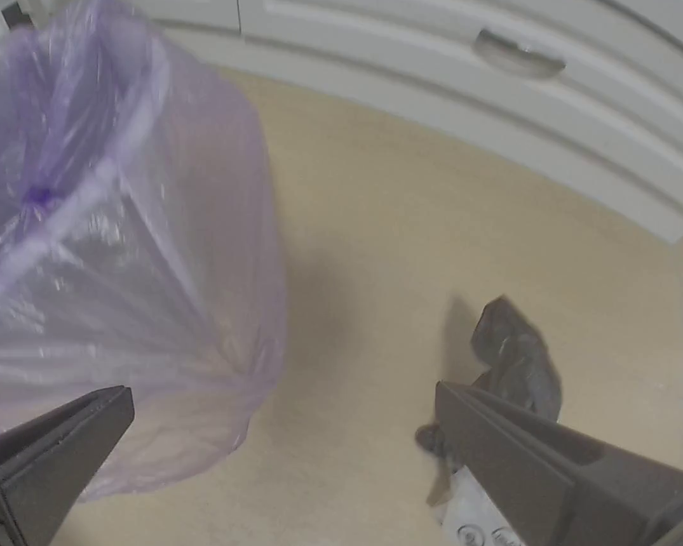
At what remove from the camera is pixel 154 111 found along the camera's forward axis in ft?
0.317

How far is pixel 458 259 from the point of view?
37.9 cm

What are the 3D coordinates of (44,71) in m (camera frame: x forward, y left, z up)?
(0.140, 0.200, 0.135)

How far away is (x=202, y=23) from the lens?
42.3 cm

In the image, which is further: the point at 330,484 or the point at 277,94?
the point at 277,94

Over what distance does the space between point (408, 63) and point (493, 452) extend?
0.454 metres

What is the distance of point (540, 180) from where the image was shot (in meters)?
0.460

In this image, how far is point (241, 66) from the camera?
492mm

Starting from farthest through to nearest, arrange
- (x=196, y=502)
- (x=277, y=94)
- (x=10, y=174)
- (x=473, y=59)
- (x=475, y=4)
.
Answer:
(x=277, y=94) → (x=473, y=59) → (x=475, y=4) → (x=196, y=502) → (x=10, y=174)

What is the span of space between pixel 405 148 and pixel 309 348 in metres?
0.307

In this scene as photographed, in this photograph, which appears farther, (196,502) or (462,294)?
(462,294)

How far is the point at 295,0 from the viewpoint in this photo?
14.05 inches

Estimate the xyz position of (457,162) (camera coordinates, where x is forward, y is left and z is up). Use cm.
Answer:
(45.2, -17.0, 15.2)

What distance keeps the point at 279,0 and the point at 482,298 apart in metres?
0.468

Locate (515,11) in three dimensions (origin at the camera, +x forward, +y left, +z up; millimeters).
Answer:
(286, -211, 279)

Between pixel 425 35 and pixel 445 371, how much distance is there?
387mm

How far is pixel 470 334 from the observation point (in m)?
0.339

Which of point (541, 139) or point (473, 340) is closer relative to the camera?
point (473, 340)

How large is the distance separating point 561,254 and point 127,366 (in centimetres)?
47.7

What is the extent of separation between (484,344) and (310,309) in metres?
0.161

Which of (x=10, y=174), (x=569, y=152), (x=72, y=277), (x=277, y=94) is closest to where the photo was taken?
(x=72, y=277)

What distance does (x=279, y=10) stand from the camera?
375 mm

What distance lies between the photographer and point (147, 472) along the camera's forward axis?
0.767 ft
